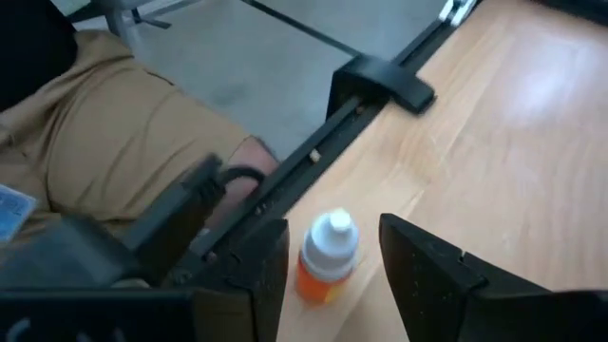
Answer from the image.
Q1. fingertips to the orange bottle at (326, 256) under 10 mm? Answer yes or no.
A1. no

